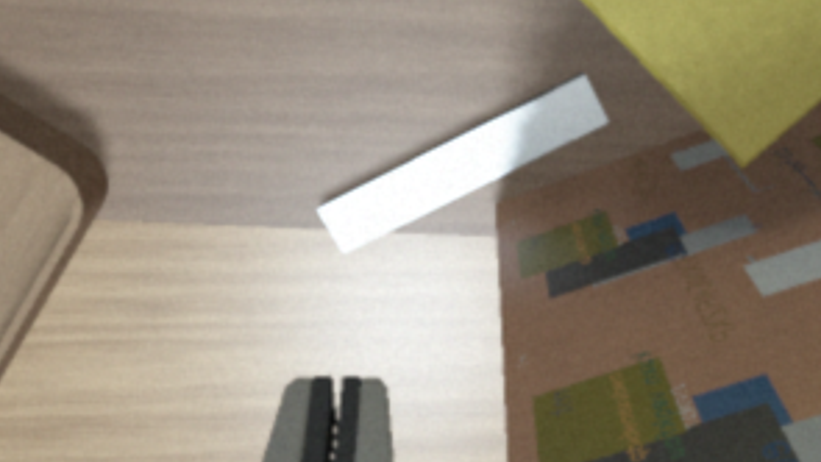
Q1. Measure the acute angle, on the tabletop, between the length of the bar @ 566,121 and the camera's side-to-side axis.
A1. About 29°.

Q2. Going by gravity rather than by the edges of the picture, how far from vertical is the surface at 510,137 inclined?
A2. About 90°.

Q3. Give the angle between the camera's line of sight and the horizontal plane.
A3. About 68°.

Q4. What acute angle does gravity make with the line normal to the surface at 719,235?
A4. About 90°.

